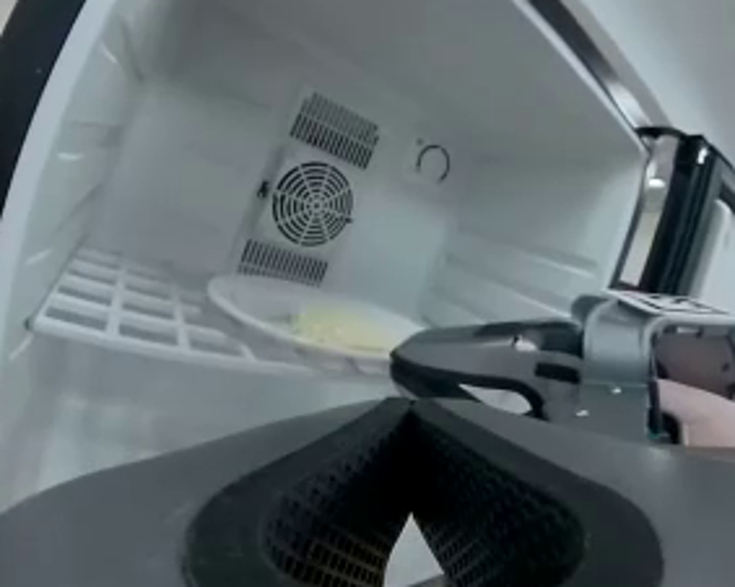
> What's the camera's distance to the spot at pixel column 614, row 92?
Looks like 22.2 cm.
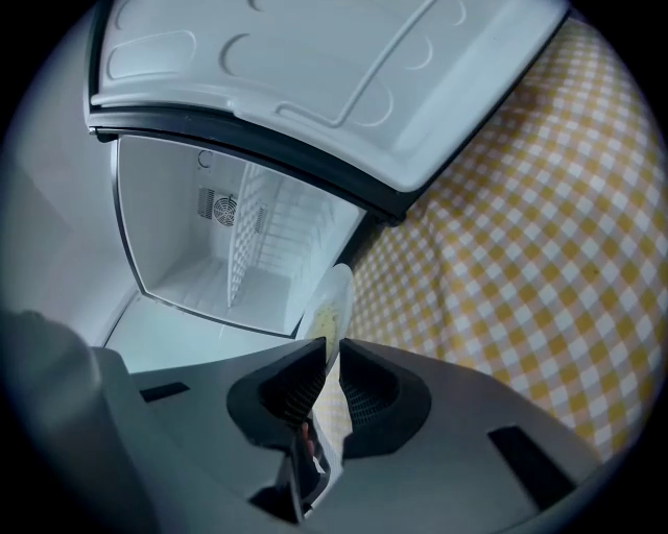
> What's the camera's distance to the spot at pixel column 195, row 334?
Looks like 107.1 cm.
